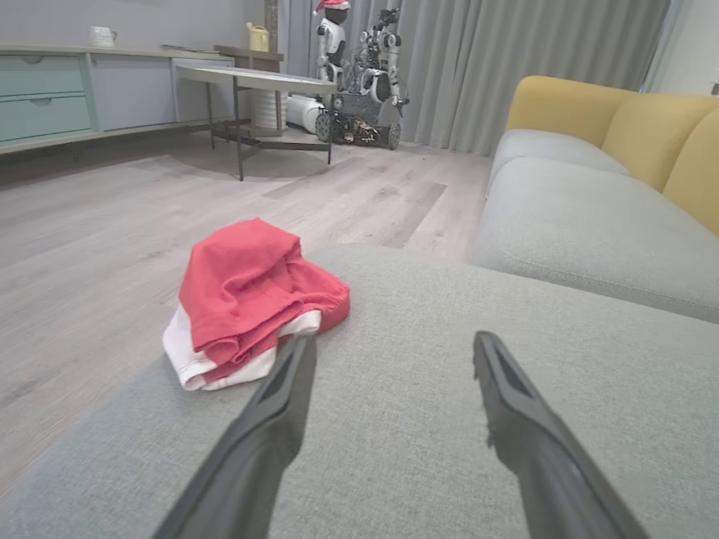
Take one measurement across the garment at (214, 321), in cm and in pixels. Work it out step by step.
True span: about 15.5 cm
Edge pixels: (166, 356), (304, 258)
Apparent span = sqrt((304 - 166)^2 + (356 - 258)^2) = 169 px
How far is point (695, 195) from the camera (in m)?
1.197
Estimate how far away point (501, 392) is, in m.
0.083
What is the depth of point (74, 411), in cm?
69.1
